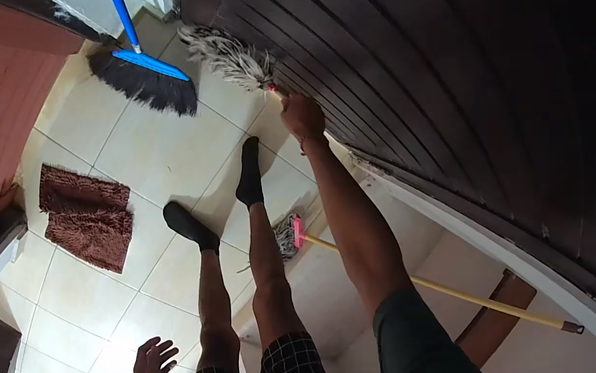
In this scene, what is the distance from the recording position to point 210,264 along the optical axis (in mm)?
953

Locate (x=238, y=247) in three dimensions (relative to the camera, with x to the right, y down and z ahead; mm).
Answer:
(-239, 248, 1177)

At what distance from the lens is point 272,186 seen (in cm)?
153.9

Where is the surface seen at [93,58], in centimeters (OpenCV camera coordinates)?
(-64.3, -41.5, 72.4)

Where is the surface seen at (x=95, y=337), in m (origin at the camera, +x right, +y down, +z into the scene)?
(-0.990, 0.796, 1.103)

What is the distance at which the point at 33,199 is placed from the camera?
0.771 m

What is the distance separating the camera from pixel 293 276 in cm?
123.6

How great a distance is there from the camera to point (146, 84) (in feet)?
2.685

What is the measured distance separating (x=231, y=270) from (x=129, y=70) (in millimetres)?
886

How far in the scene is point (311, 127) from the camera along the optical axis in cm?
55.0

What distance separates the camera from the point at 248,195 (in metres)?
1.043

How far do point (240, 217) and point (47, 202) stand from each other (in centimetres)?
74.7

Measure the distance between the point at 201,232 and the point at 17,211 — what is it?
747 millimetres

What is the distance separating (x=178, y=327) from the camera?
47.97 inches

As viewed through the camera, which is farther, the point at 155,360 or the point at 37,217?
the point at 37,217

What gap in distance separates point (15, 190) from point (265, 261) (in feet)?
3.060

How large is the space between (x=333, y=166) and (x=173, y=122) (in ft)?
2.184

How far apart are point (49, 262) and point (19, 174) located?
0.395 m

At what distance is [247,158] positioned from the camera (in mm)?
1008
